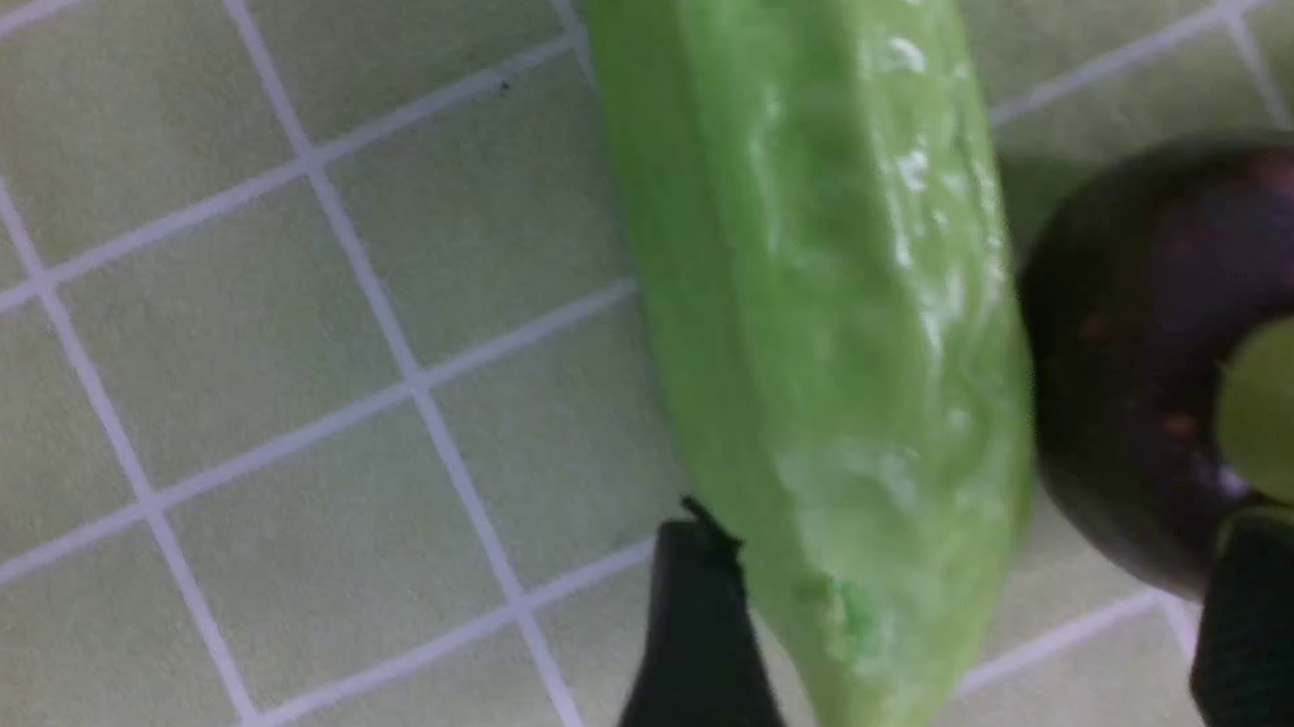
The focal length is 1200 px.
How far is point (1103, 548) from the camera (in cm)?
15.8
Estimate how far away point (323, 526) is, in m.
0.190
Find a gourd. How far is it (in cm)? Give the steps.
Position in the image: (807, 211)
Edge pixels: (647, 324), (1011, 247)
Size in the image = √((1011 − 647)² + (324 − 247)²) = 372 px
Real size ≈ 4.6 cm
Distance = focal length × real size ÷ size in the image = 1200 × 4.6 ÷ 372 = 14.8 cm
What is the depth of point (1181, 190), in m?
0.149
